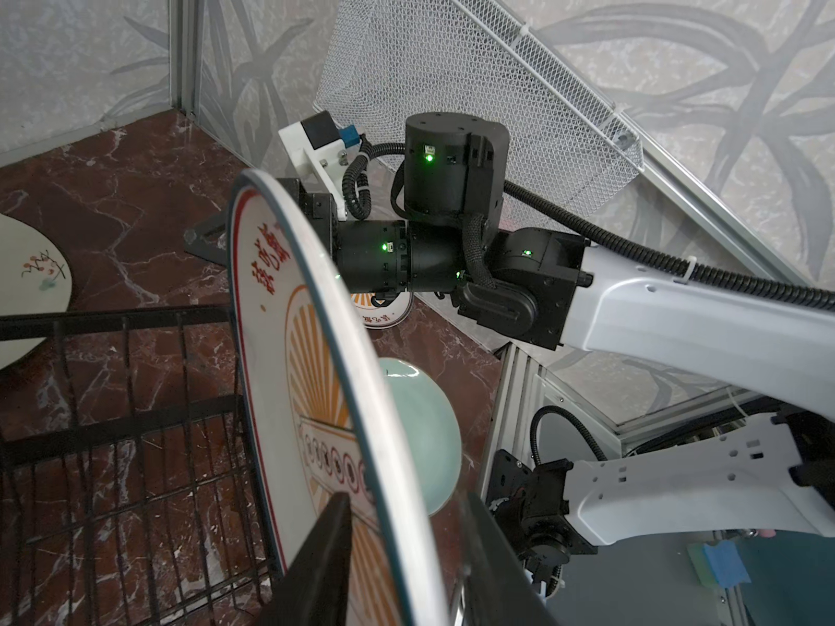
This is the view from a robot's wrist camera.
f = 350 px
In the image, the dish rack at (97,516) is, relative to the white sunburst plate at (362,444), on the left.
Along the camera's depth axis, the white sunburst plate at (362,444) relative to the dish rack at (97,516) is closer.
